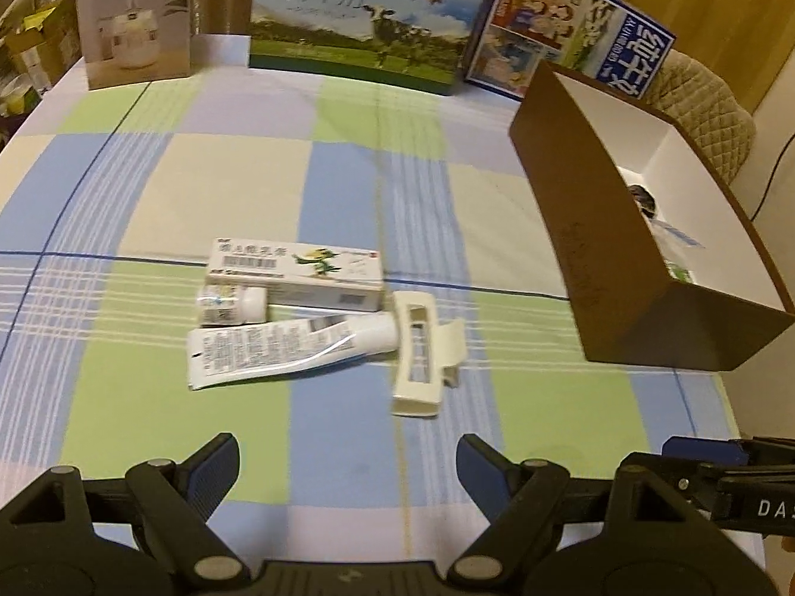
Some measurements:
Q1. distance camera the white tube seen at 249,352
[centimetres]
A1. approximately 28.8 cm

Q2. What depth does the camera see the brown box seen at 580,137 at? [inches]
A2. approximately 13.8 in

